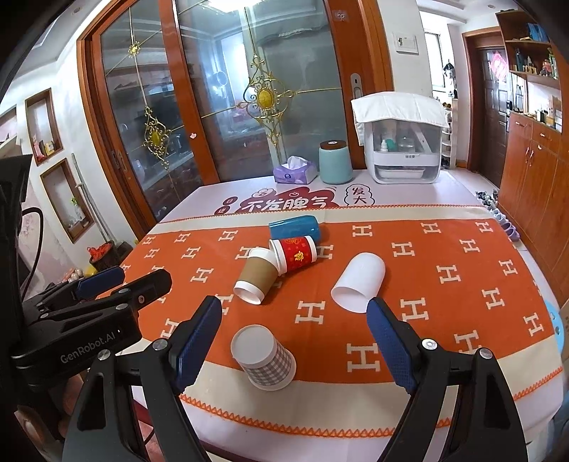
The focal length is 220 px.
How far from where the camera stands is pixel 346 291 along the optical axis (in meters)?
0.322

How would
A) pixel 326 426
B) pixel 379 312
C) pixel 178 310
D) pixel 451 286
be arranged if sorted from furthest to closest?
pixel 178 310 → pixel 451 286 → pixel 326 426 → pixel 379 312

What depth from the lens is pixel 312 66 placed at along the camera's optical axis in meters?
0.616

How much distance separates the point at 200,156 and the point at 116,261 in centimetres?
106.2

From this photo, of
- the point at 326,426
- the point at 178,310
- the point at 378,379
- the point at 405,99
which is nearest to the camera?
the point at 326,426

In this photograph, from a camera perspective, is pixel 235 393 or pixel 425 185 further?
pixel 425 185

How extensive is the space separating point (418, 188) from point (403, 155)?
12.3cm

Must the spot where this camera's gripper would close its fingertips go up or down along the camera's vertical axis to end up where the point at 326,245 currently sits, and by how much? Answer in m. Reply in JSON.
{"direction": "up", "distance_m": 0.033}

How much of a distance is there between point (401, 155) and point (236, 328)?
2.116 feet

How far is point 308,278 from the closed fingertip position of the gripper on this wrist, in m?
0.285

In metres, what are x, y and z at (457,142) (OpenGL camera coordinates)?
(2.535, 1.576, -2.404)

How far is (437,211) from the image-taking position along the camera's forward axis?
50.3cm

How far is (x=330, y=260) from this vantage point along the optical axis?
0.438 meters

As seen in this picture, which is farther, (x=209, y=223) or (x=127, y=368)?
(x=209, y=223)

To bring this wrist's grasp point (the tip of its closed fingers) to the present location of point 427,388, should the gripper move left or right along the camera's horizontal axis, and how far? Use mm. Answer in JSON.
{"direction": "right", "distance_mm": 44}

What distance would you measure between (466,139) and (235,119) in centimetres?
350.5

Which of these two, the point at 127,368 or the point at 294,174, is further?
the point at 294,174

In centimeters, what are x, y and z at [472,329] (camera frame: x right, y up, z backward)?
(28.9, -13.8, -24.5)

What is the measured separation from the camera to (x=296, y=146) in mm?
856

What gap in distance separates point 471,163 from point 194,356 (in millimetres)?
3837

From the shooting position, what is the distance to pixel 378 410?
0.203m

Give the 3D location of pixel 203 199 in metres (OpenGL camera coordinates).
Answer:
(-0.381, 0.189, -0.850)

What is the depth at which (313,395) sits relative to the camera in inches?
9.45

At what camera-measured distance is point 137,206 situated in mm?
1216

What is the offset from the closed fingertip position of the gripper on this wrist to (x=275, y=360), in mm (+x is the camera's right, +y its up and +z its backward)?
(-22, -97, -96)

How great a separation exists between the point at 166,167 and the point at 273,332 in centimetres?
112.2

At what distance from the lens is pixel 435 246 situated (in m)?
0.407
